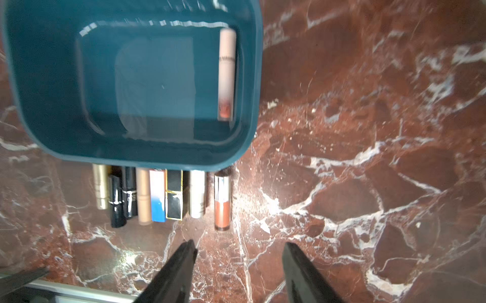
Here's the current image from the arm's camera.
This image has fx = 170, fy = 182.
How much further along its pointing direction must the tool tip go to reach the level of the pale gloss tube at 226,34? around 6.2in
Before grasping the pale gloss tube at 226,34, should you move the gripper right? no
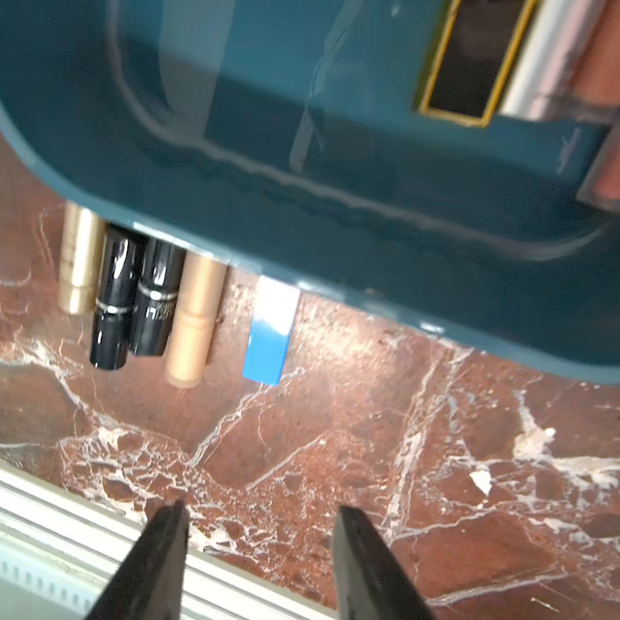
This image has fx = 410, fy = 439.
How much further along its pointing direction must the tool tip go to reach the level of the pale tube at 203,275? around 4.3in
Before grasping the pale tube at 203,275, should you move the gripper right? no
